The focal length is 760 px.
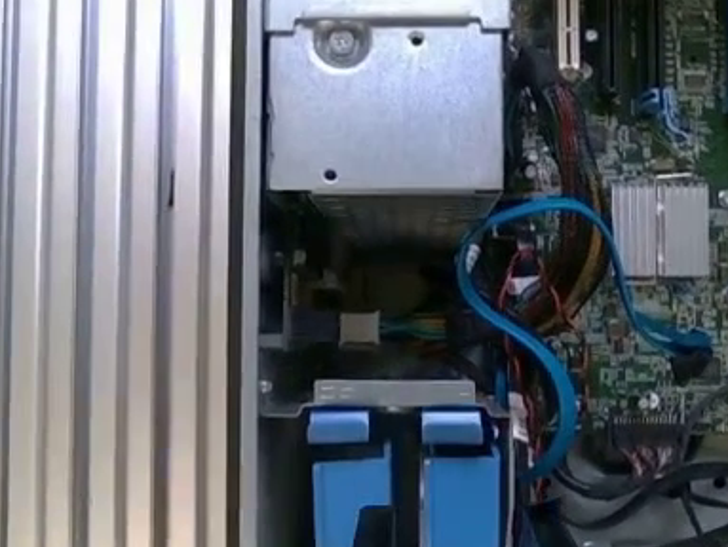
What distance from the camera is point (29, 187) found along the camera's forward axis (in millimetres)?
362

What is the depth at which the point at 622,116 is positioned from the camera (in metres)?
0.34

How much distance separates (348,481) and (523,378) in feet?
0.35

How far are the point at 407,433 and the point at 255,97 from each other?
0.10 metres

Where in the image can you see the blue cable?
[536,350]

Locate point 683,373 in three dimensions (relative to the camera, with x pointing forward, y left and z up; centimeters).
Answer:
(32.9, -14.3, -4.5)

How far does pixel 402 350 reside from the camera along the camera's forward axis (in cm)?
27.6

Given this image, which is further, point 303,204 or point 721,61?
point 721,61

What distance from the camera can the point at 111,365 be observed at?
353mm

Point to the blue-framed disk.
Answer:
(457, 496)

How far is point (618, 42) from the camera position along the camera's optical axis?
33.8cm

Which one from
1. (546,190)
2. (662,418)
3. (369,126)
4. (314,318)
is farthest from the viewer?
(662,418)

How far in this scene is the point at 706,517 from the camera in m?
0.34

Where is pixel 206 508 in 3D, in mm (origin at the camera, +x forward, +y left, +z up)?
(345, 72, -108)

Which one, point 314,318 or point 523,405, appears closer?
point 314,318

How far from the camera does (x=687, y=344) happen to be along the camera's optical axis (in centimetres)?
32.9

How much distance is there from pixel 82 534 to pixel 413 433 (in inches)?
8.53

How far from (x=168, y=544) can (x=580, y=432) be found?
0.20m

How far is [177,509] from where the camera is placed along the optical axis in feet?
1.14
